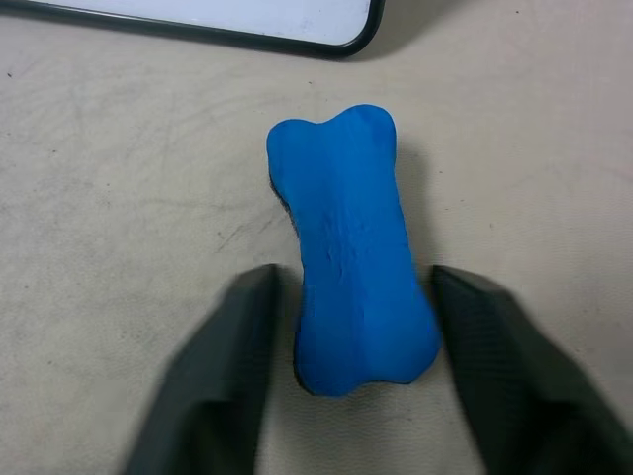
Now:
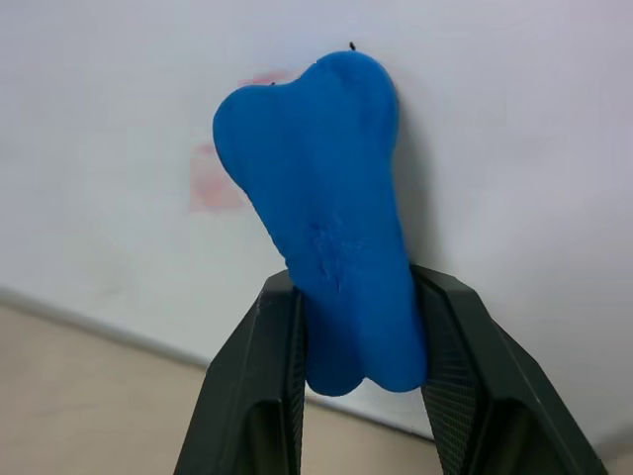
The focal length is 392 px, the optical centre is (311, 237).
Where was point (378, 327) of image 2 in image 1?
moved
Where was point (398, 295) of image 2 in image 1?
moved
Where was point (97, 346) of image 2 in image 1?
out of view
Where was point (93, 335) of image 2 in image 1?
out of view
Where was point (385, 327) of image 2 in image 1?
moved
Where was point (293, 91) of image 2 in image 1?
moved
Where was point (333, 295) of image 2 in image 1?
moved
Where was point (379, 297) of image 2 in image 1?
moved
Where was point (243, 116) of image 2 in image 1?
moved
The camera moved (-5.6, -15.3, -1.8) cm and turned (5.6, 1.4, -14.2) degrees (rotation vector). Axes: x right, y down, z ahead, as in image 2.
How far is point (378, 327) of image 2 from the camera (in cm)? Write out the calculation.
Same point in image 1: it moved, so can't triangulate
Estimated depth ≈ 7.8 cm
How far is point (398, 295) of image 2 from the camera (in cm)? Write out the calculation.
Same point in image 1: it moved, so can't triangulate
Estimated depth ≈ 7.7 cm
